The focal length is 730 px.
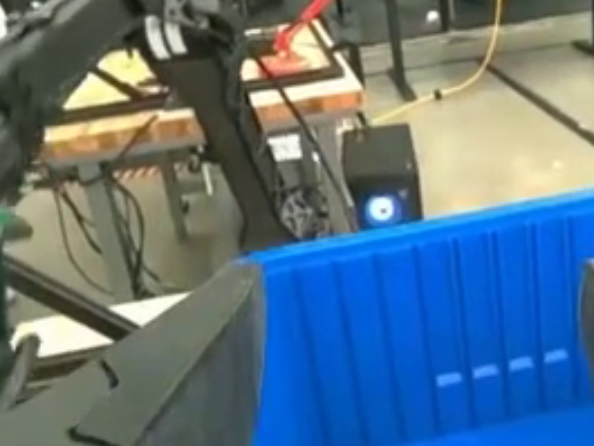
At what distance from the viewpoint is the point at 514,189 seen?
3.103 meters

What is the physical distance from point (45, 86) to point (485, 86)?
439.6 centimetres

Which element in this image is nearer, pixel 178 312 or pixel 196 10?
pixel 178 312

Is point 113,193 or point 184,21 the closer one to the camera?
point 184,21

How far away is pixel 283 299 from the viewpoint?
591mm

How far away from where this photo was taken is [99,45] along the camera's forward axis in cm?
46.4

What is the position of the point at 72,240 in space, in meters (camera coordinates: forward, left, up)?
(2.187, 0.638, -0.046)

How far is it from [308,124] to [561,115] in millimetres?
2502

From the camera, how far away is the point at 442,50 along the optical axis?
5083mm

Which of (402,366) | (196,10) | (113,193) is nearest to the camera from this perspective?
(196,10)

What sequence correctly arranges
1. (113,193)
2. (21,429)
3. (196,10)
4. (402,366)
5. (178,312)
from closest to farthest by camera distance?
(21,429) < (178,312) < (196,10) < (402,366) < (113,193)

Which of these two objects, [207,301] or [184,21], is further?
[184,21]

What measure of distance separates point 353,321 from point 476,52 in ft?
15.864

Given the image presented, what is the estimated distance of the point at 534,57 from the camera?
16.074ft

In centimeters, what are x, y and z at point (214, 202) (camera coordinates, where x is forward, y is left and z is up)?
(322.8, 35.0, 9.4)

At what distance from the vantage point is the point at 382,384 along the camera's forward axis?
62.9 centimetres

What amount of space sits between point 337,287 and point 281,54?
5.312 ft

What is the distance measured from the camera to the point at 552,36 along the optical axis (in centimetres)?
508.9

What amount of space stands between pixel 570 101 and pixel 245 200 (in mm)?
3754

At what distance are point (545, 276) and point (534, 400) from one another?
0.123m

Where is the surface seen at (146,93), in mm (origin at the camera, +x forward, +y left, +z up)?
(1951, 390, 346)

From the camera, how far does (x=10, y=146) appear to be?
0.380m

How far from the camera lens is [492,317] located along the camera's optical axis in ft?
2.007
